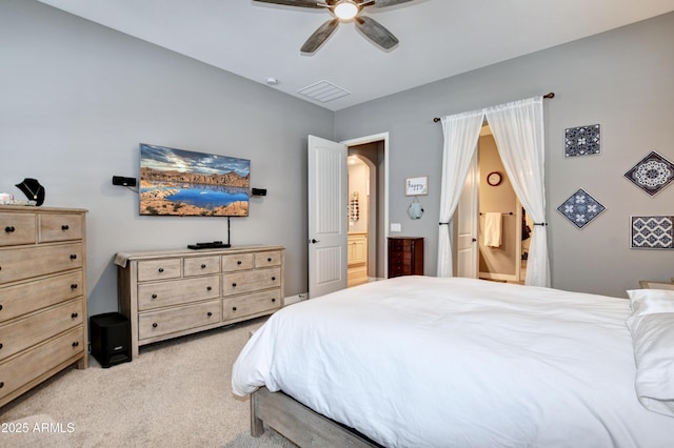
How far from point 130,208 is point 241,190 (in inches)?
47.4

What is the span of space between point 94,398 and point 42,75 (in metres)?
2.58

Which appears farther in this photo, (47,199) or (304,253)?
(304,253)

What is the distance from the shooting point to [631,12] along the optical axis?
2.70 metres

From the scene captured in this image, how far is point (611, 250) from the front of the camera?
2.96 meters

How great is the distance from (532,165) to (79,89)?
436cm

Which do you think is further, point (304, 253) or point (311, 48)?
point (304, 253)

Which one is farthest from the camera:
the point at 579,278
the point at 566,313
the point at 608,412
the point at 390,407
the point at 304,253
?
the point at 304,253

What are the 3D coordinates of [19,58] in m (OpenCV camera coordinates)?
(-2.52, -1.32, 2.51)

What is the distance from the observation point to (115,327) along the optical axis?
2.57 m

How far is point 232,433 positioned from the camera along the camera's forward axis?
176cm

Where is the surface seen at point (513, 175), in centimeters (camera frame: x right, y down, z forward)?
(189, -53, 339)

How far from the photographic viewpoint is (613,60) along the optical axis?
294cm

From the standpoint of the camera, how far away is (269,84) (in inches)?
163

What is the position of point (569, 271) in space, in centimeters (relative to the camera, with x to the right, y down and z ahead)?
(232, 48, 316)

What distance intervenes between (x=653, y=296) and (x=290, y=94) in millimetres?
4283

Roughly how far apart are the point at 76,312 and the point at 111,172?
1.30m

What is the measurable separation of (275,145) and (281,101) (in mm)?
637

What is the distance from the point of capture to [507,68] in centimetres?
351

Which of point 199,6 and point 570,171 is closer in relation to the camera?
point 199,6

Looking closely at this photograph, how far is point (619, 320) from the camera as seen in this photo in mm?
1423

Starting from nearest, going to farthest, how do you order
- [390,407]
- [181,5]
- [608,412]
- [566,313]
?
[608,412]
[390,407]
[566,313]
[181,5]

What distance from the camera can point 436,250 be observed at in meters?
4.06
